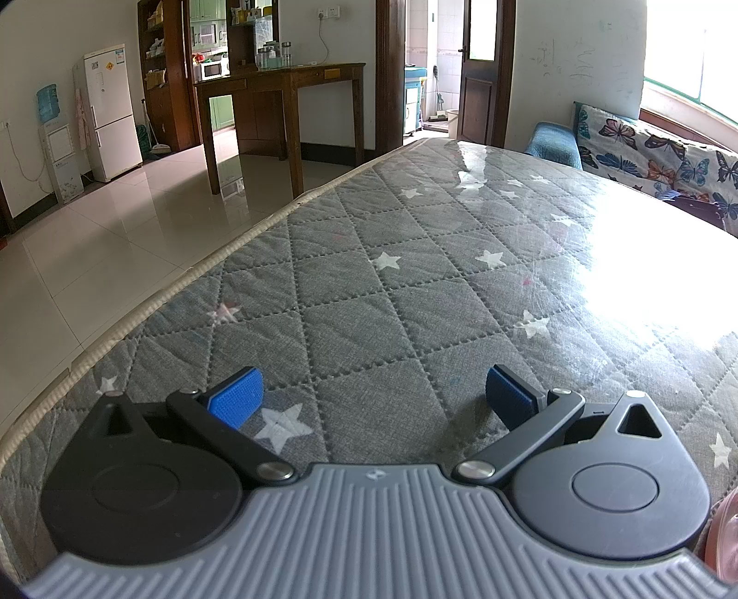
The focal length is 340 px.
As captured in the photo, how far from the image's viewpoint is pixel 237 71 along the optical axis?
8.090 feet

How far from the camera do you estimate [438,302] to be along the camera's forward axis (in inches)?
8.59

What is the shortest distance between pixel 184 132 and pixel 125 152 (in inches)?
31.09

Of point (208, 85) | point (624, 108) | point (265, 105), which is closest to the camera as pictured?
point (624, 108)

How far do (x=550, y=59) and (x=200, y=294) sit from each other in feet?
7.23

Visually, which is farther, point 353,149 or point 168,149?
point 168,149

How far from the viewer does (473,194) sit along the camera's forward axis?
1.184ft

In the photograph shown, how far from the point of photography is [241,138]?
2.91 metres

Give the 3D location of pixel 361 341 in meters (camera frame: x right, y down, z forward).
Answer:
(-0.008, 0.029, 0.192)

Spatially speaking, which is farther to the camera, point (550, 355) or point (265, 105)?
point (265, 105)

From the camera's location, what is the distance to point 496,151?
0.52 metres

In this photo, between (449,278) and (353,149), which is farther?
(353,149)

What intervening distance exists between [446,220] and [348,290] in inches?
5.22

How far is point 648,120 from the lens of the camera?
1533 millimetres

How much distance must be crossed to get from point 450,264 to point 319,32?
8.640 ft

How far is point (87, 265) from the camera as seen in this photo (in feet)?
5.08

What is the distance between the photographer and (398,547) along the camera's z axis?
1.60 inches

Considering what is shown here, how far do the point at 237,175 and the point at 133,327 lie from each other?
2.65 meters

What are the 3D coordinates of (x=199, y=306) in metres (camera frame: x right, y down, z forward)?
(-0.121, 0.011, 0.214)

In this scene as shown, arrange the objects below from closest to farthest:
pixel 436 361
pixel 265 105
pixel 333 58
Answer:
pixel 436 361 < pixel 333 58 < pixel 265 105

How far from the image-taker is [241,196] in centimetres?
214.8

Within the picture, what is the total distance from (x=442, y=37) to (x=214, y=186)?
3423 mm

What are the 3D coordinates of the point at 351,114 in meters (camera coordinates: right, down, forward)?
(-0.178, -1.291, 2.303)
